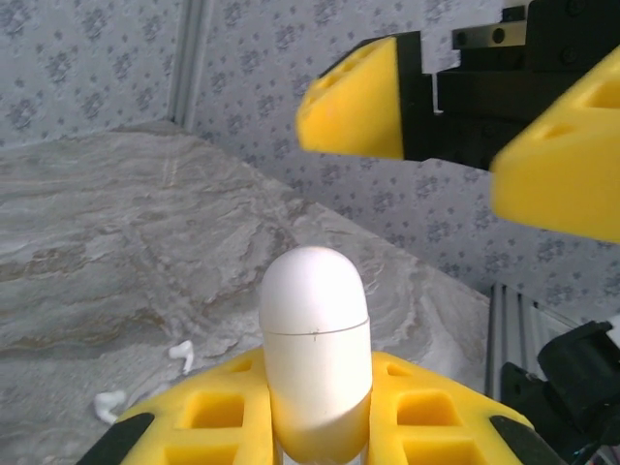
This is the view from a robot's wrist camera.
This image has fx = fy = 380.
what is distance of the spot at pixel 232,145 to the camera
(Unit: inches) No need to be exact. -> 33in or so.
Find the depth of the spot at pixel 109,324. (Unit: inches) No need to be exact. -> 14in.
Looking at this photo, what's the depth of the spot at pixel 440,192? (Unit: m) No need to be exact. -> Around 0.69m.
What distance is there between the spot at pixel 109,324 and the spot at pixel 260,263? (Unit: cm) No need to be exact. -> Just about 20cm.
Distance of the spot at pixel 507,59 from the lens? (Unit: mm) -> That's 131mm.
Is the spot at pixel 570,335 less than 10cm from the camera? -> nope
